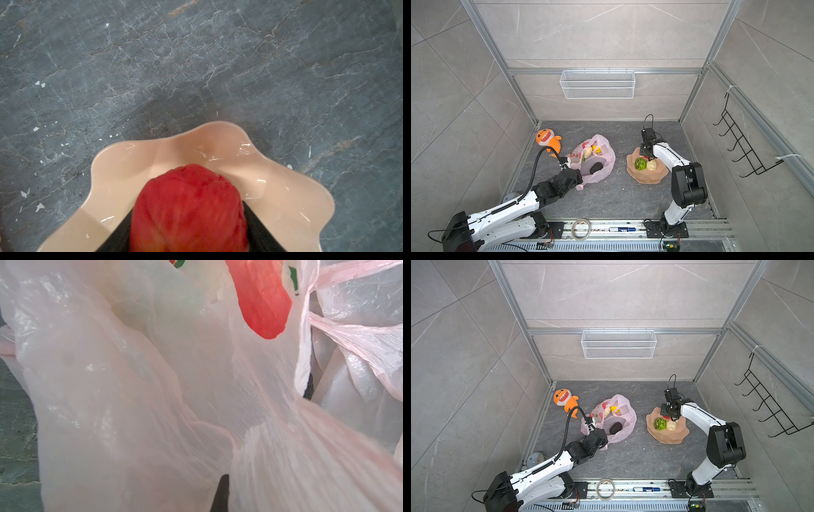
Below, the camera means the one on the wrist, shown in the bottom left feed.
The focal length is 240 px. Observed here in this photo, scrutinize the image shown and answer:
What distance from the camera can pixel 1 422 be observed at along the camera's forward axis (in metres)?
0.191

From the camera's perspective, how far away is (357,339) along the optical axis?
0.183 m

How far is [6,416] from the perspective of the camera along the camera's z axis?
19.3cm

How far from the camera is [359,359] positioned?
0.647 feet

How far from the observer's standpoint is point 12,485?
7.36 inches

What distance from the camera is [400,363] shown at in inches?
6.76
